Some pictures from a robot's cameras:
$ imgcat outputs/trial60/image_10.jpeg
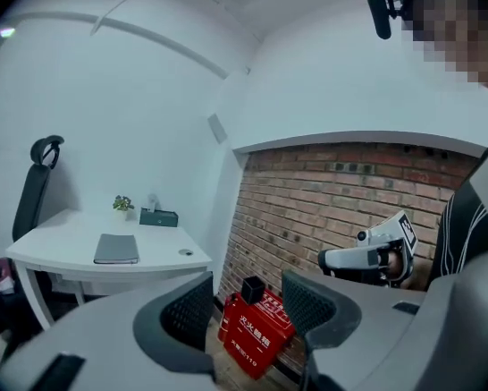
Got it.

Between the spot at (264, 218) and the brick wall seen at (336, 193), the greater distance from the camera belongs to the spot at (264, 218).
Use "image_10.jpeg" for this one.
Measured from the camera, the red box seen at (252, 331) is 49.7 centimeters away.
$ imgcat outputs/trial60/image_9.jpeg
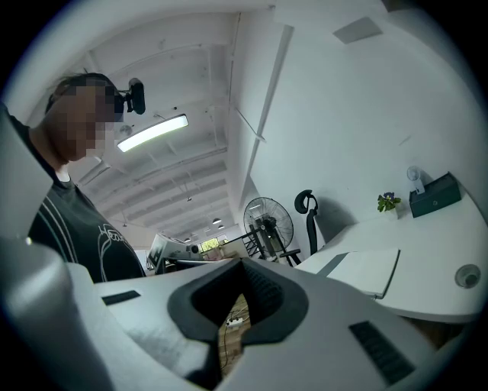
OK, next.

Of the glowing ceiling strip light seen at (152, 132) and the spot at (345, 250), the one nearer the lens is the spot at (345, 250).
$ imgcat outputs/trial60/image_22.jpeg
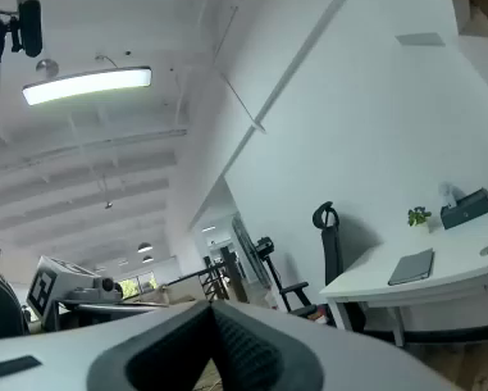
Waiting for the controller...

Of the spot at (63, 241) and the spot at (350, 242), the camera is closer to the spot at (350, 242).
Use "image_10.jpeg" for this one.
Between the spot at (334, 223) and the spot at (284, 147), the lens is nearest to the spot at (334, 223).
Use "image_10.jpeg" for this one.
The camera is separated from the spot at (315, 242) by 58.6 centimeters.
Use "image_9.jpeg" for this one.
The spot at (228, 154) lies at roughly 319.9 centimeters from the camera.
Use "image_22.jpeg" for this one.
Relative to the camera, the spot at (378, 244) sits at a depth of 112.1 centimeters.
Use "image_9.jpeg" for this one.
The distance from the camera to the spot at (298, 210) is 74.5 centimeters.
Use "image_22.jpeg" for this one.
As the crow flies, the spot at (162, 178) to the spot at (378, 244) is 453.3 centimeters.
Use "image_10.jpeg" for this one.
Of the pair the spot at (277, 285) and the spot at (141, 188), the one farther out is the spot at (141, 188).
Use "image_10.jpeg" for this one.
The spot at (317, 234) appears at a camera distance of 58.6 centimeters.
